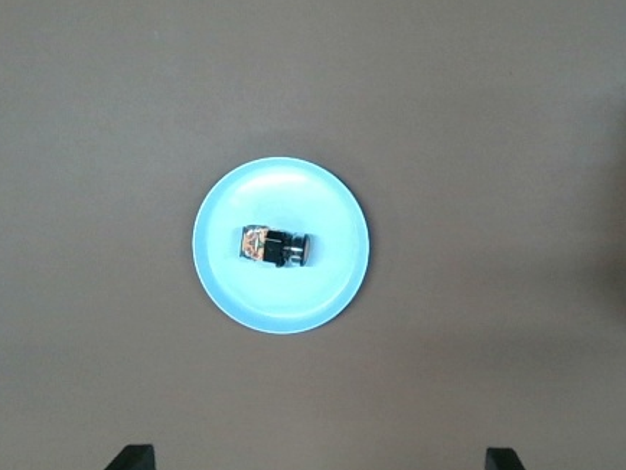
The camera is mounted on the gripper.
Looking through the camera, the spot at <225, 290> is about six hundred sixteen millimetres away.
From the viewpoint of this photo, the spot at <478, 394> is five hundred ninety-seven millimetres away.
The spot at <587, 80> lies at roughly five hundred sixty millimetres from the camera.
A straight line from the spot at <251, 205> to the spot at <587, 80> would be three hundred seventy-two millimetres long.
